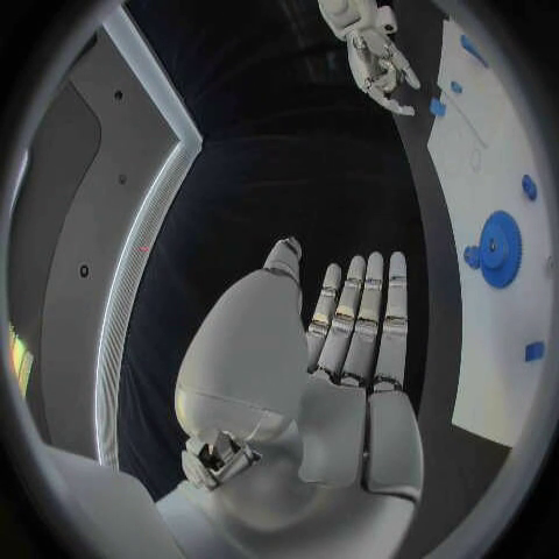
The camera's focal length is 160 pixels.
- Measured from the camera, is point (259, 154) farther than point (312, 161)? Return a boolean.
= true
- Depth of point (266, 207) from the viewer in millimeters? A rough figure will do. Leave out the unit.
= 810
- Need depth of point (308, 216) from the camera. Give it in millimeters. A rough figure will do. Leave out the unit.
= 739
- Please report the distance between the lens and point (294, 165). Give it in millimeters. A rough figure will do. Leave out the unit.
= 890
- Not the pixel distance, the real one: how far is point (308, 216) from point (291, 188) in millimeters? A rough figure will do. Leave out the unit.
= 196
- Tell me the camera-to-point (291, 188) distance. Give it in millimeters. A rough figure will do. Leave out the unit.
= 827
